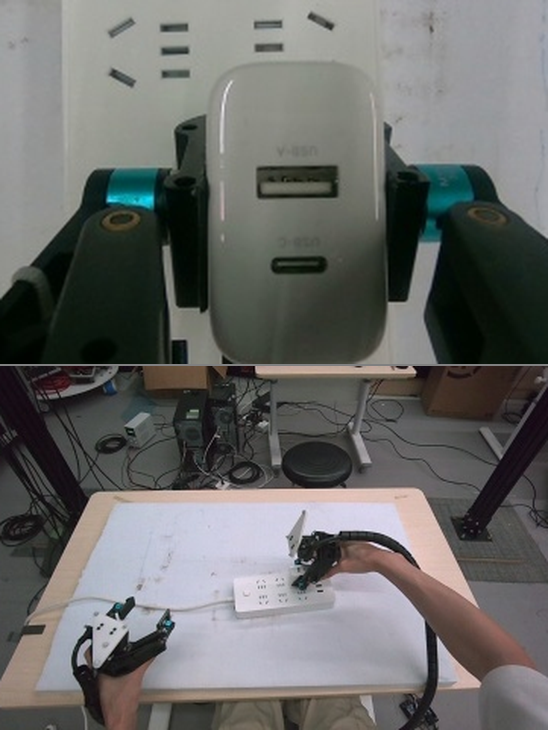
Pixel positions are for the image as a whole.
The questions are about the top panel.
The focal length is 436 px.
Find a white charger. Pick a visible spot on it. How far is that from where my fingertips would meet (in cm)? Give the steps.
Where the fingertips would meet: at (278, 200), depth ≈ 11.2 cm
White charger: at (296, 226), depth ≈ 8.0 cm
Ahead = object depth - fingertip depth = 8.0 - 11.2 = -3.2 cm
Right of the fingertips ≈ 0.1 cm
Down from the fingertips ≈ 0.3 cm
Straight-line distance = √(ahead² + right² + down²) = √((-3.2)² + 0.1² + 0.3²) = 3.2 cm
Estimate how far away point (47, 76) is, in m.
0.15
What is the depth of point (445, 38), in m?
0.15
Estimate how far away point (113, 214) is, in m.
0.08
